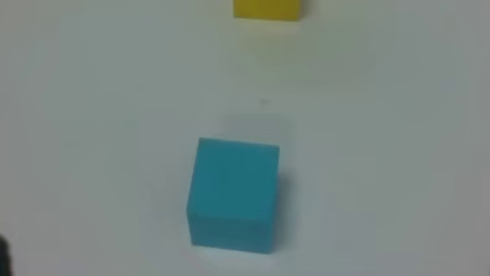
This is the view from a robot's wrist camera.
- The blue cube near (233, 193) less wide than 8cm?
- yes
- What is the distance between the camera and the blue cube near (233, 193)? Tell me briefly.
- The depth of the blue cube near (233, 193) is 34.1cm.
